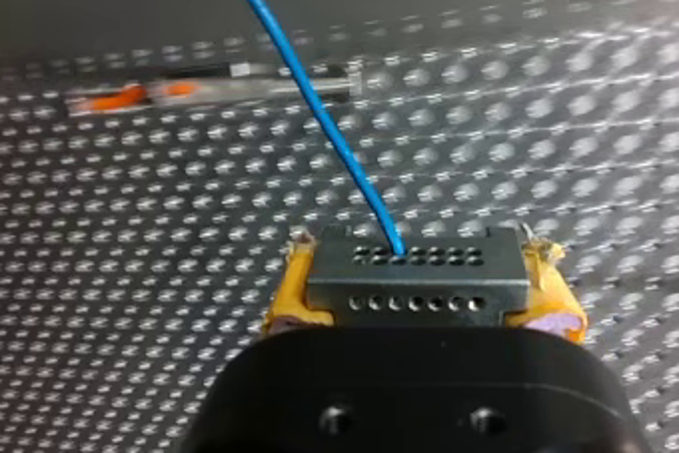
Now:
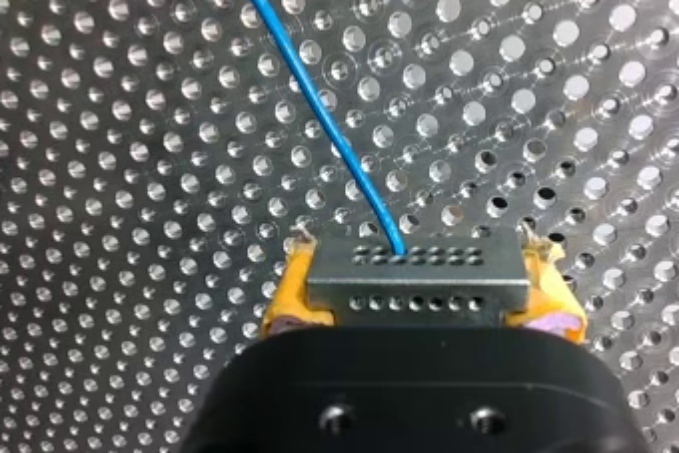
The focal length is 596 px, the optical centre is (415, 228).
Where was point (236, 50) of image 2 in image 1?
hidden
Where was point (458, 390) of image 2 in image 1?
on the gripper
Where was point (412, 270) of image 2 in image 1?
moved
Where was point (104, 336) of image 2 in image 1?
out of view
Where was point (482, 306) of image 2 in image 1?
moved
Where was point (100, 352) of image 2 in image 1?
out of view
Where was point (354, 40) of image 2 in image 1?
hidden
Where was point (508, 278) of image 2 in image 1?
moved
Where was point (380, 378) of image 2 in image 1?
on the gripper
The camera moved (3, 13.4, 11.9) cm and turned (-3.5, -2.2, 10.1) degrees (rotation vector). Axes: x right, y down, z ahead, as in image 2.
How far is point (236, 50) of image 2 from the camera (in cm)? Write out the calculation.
Same point in image 1: hidden, so can't triangulate
Depth by eye ~ 25.5 cm
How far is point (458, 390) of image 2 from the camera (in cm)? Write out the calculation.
Same point in image 1: it moves with the camera, so can't triangulate
Depth by eye ~ 7.7 cm
